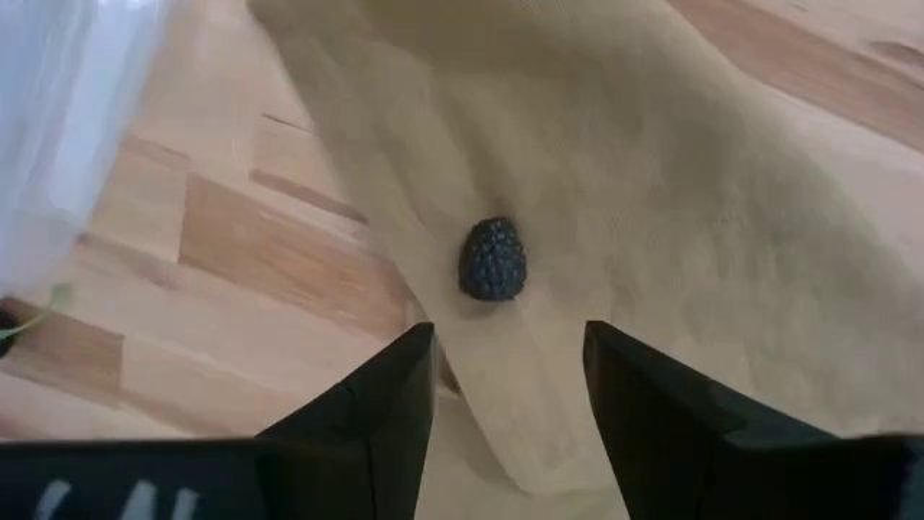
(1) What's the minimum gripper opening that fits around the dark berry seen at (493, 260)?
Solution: 2.3 cm
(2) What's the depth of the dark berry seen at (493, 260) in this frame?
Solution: 15.1 cm
